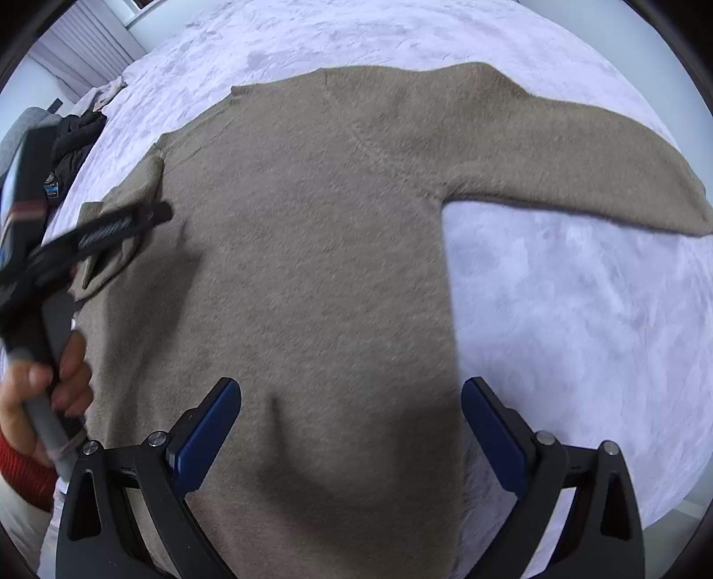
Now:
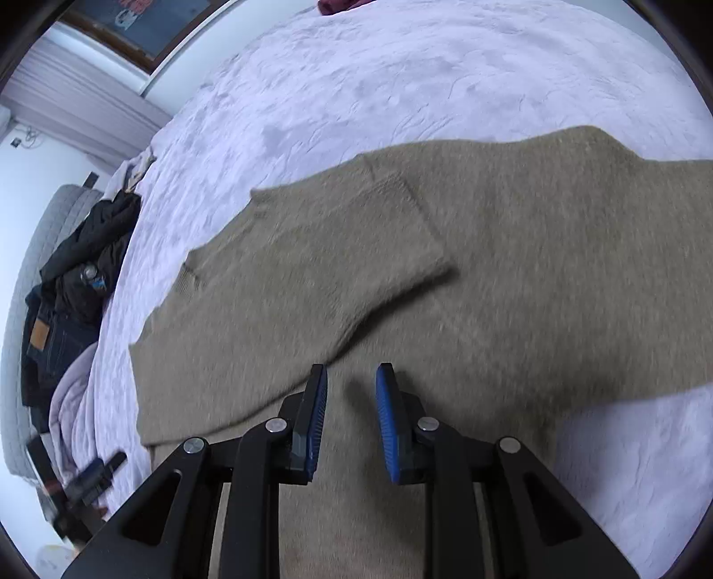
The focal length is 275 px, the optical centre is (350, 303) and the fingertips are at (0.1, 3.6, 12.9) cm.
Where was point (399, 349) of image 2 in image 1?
[322, 161]
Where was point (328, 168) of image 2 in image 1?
[296, 75]
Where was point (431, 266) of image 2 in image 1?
[353, 121]
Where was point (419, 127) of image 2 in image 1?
[367, 60]
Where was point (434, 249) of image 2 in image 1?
[357, 112]
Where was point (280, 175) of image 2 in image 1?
[257, 79]
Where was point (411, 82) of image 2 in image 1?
[373, 36]
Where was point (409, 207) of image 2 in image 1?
[345, 95]
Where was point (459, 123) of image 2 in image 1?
[397, 61]
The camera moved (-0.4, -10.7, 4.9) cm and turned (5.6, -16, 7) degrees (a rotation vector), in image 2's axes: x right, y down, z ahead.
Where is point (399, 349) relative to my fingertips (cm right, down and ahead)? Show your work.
Match in image 1: (322, 161)
Lens distortion: too large to triangulate
Depth ~ 13.5 cm
Right of the camera = (x - centre x) * depth / focal length = (399 - 350) * 13.5 / 275 = 2.4 cm
Down from the camera = (y - centre y) * depth / focal length = (349 - 303) * 13.5 / 275 = 2.3 cm
Offset = (right, down, depth) - fingertips = (2.4, 2.3, 13.5) - (0.1, 3.6, 12.9) = (2.3, -1.3, 0.6) cm
Is that point where the fingertips would close? maybe
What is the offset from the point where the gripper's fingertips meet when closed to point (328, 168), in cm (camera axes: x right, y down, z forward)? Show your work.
Match in image 1: (296, 75)
Lens distortion: too large to triangulate
Depth ~ 19.6 cm
Right of the camera ~ -1.7 cm
Down from the camera ~ -10.5 cm
Offset = (right, down, depth) - fingertips = (-1.7, -10.5, 19.6) - (0.1, 3.6, 12.9) = (-1.8, -14.1, 6.7) cm
Is that point where the fingertips would close? no
